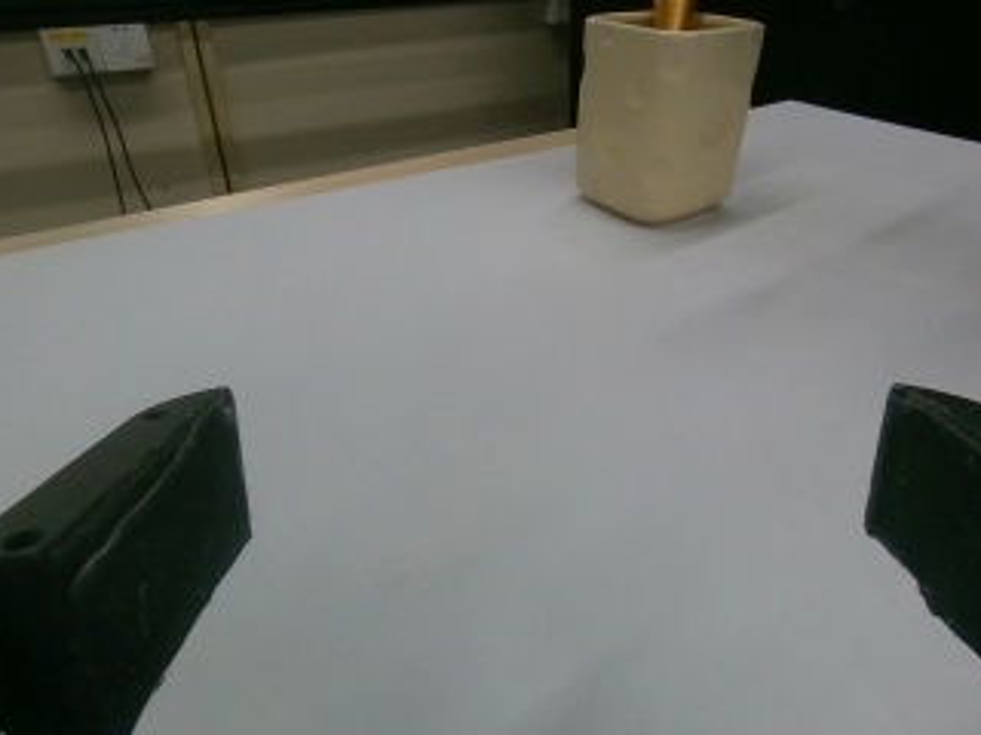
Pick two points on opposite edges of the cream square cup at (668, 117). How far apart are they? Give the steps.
Actual span: about 9.6 cm
Opposite edges: (581, 109), (743, 125)
Apparent span = sqrt((743 - 581)^2 + (125 - 109)^2) = 163 px
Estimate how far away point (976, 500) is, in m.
0.076
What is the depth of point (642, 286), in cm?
34.3
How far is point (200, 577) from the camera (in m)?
0.074
